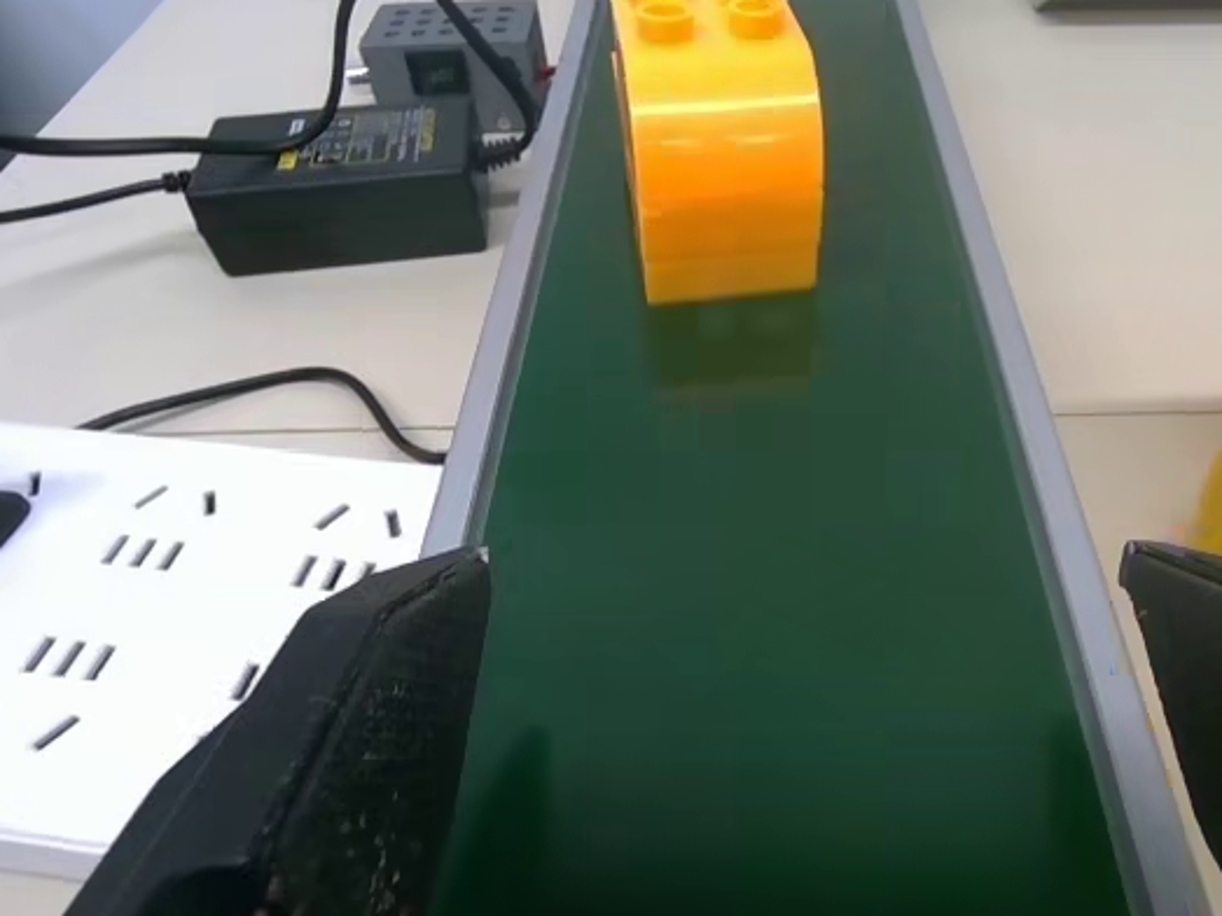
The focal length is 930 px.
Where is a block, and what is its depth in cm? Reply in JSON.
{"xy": [716, 134], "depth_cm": 15.8}
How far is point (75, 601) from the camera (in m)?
0.192
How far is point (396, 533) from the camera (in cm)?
20.4
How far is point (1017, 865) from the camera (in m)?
0.106
